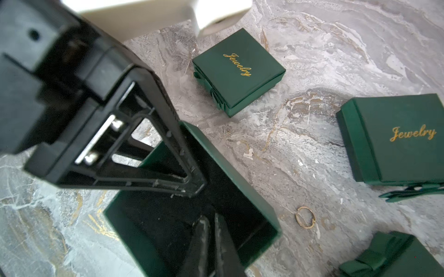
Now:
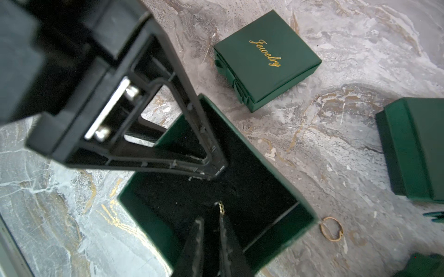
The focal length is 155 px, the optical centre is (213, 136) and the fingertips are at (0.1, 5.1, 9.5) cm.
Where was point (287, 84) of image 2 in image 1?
[257, 91]
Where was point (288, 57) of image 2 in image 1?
[257, 68]
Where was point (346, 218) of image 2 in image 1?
[317, 206]
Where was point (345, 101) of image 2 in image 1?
[310, 103]
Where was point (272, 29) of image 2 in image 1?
[242, 44]
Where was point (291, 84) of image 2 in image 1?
[262, 91]
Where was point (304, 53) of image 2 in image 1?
[270, 64]
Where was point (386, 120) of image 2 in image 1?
[343, 117]
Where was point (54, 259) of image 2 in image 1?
[38, 275]
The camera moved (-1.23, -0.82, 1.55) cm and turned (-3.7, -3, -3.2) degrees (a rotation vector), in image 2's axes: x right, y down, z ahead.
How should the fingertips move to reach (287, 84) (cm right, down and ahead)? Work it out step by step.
Match in image 1: (257, 91)
Lens distortion: small
Corrected for the turn = (257, 91) rotated by (3.7, 3, 3.2) degrees = (270, 82)
Disparity in x = 270 − 287 = -17 px
Pixels from centre = 270 − 213 = 57 px
Depth = (focal length × move right − pixels from centre × move ahead) / disparity = (155 × (-1.23) − 57 × 1.55) / (-17) = (-190.65 − 88.35) / (-17) = -279 / (-17) = 16.4 cm
Right of the camera ≈ 7.9 cm
Down from the camera ≈ -5.2 cm
Offset = (right, down, depth) − fingertips = (7.9, -5.2, 16.4) − (0.1, 5.1, 9.5) = (7.8, -10.3, 6.9) cm
Is that point where the fingertips would close? no
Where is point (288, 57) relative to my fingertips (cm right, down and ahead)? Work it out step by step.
Match in image 1: (257, 68)
Lens distortion: small
Corrected for the turn = (257, 68) rotated by (3.7, 3, 3.2) degrees = (272, 57)
Disparity in x = 272 − 288 = -16 px
Pixels from centre = 272 − 213 = 59 px
Depth = (focal length × move right − pixels from centre × move ahead) / disparity = (155 × (-1.23) − 59 × 1.55) / (-16) = (-190.65 − 91.45) / (-16) = -282.1 / (-16) = 17.6 cm
Right of the camera ≈ 8.6 cm
Down from the camera ≈ -8.4 cm
Offset = (right, down, depth) − fingertips = (8.6, -8.4, 17.6) − (0.1, 5.1, 9.5) = (8.5, -13.5, 8.1) cm
Is that point where the fingertips would close? no
